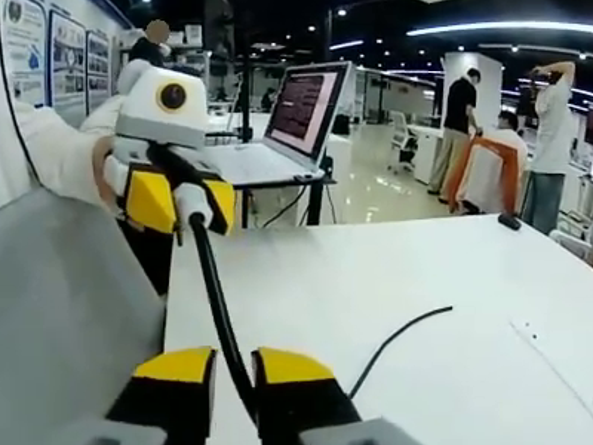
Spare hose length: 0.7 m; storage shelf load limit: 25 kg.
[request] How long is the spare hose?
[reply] The spare hose is 0.7 m long.
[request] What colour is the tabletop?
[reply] The tabletop is white.
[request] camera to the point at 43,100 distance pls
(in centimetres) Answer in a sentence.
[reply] It's roughly 168.6 cm from the lens.
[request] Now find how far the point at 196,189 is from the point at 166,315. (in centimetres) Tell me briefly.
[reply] About 32.0 cm, straight-line.
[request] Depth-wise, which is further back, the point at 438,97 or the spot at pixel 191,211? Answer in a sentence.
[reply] The more distant is the point at 438,97.
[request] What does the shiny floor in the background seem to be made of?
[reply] Glossy tile
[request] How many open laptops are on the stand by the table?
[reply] One laptop
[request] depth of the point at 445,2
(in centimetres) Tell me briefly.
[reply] Roughly 307.3 cm.
